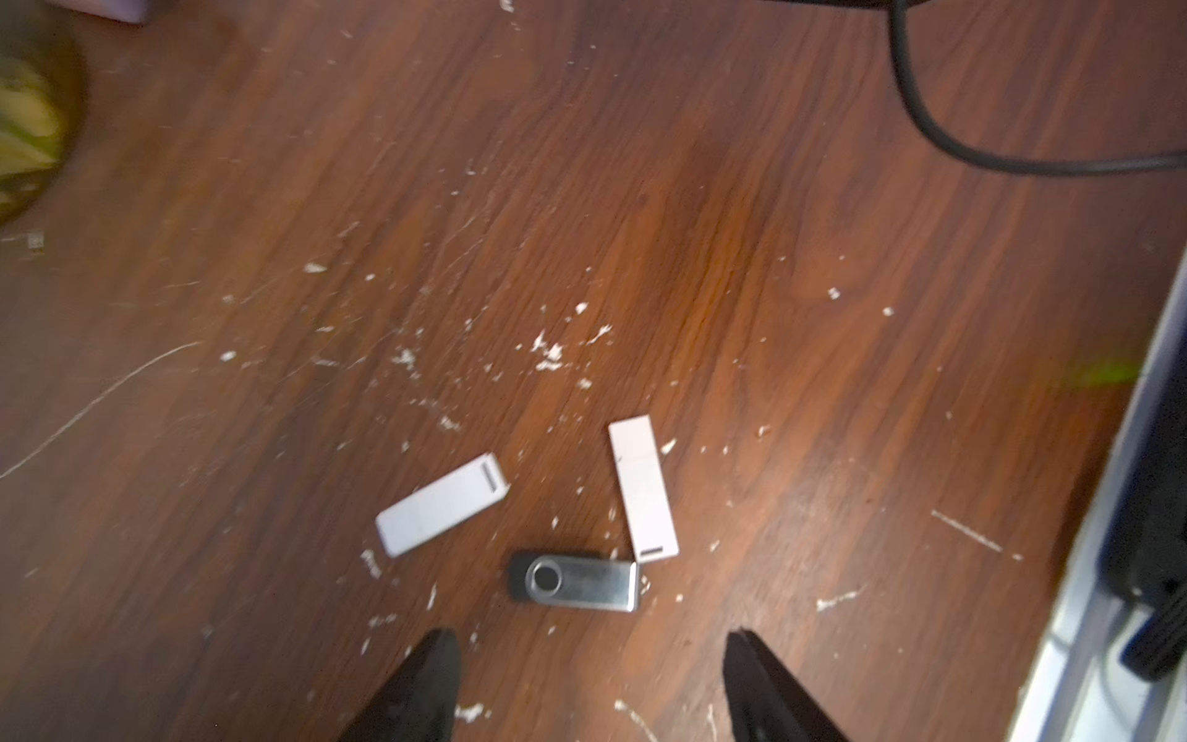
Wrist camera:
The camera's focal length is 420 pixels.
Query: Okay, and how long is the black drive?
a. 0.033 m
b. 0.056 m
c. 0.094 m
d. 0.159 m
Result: b. 0.056 m
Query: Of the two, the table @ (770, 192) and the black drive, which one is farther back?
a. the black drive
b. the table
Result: b. the table
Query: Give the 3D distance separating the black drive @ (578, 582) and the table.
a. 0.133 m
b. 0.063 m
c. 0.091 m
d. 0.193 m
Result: d. 0.193 m
